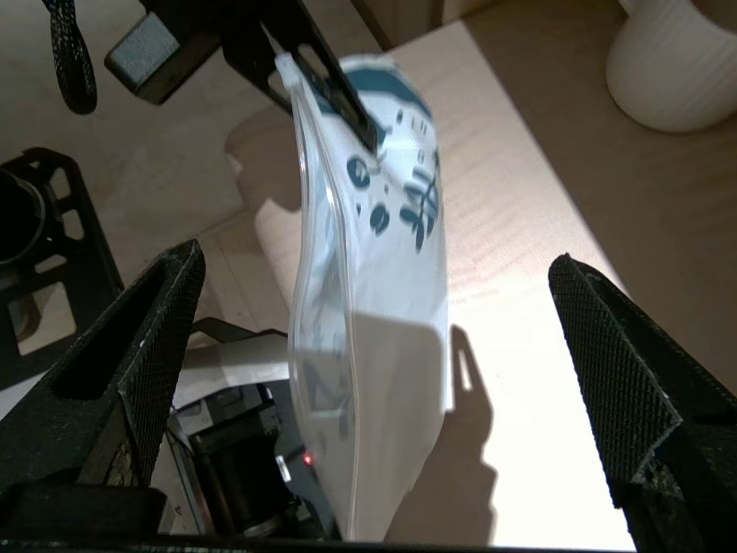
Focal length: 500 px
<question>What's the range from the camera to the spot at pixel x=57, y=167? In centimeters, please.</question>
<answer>49.0 centimeters</answer>
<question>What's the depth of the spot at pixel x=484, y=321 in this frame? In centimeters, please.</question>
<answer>32.8 centimeters</answer>
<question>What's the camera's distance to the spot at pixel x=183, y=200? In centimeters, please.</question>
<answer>122.4 centimeters</answer>
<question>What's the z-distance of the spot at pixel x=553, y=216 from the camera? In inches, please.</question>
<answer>13.4 inches</answer>
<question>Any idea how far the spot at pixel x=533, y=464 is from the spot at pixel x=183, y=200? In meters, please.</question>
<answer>1.123 meters</answer>
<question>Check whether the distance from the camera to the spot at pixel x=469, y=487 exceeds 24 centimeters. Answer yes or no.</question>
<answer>yes</answer>
